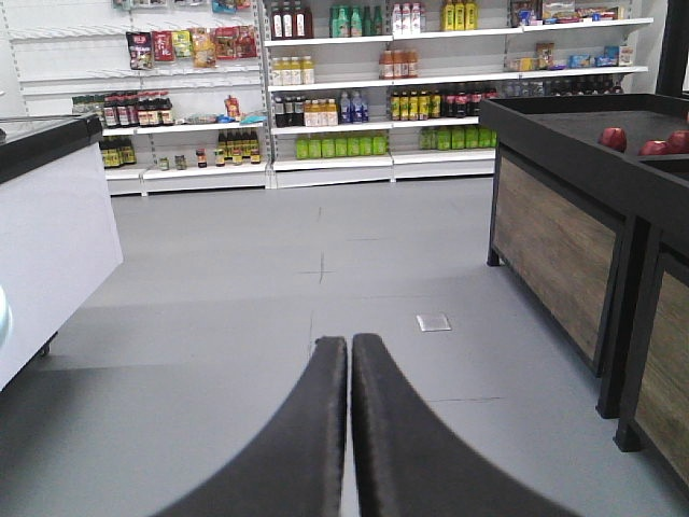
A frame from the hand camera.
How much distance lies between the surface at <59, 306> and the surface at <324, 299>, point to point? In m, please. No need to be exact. 1.1
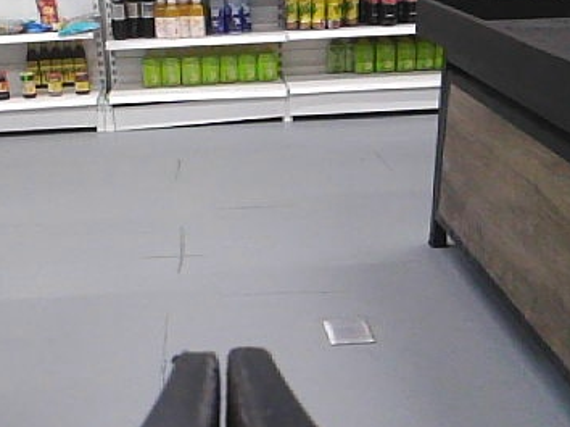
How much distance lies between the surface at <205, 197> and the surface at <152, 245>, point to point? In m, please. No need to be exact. 0.5
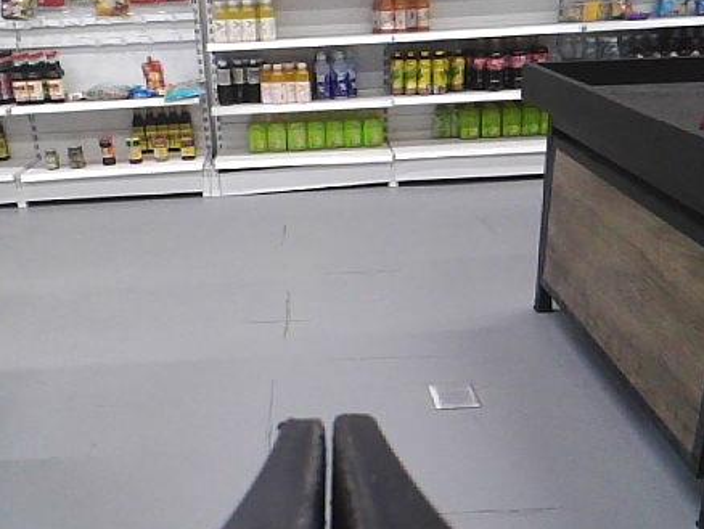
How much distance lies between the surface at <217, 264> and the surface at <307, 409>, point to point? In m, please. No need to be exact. 1.2
